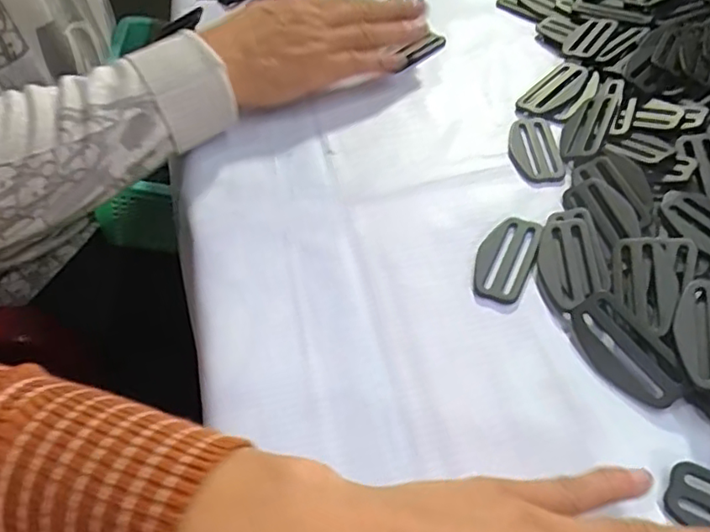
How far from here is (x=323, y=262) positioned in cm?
34.0

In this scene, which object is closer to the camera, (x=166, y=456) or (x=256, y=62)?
(x=166, y=456)

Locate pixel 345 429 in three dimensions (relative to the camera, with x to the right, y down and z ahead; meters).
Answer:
(-0.004, 0.072, 0.271)

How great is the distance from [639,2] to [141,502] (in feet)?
1.655

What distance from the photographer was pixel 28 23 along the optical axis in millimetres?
486

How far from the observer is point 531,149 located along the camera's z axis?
1.303 feet

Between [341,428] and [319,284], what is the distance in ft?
0.284

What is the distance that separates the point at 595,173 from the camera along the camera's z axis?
1.196 ft

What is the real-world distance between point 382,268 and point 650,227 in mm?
146

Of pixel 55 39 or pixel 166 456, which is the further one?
pixel 55 39

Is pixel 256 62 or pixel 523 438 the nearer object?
pixel 523 438

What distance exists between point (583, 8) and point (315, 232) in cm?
31.2

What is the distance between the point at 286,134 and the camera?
428 mm

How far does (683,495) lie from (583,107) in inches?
10.23

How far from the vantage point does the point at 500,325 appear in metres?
0.308

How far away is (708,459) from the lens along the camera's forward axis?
257mm

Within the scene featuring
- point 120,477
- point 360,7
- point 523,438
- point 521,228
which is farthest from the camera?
point 360,7

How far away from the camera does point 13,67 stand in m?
0.463

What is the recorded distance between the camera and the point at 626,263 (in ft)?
1.044

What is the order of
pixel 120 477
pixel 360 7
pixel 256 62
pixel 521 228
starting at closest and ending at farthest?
pixel 120 477, pixel 521 228, pixel 256 62, pixel 360 7

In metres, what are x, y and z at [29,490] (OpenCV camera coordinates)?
(-0.111, 0.077, 0.208)

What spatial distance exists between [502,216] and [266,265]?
0.138 meters

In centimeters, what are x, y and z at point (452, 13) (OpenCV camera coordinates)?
(8.7, -22.5, 54.4)
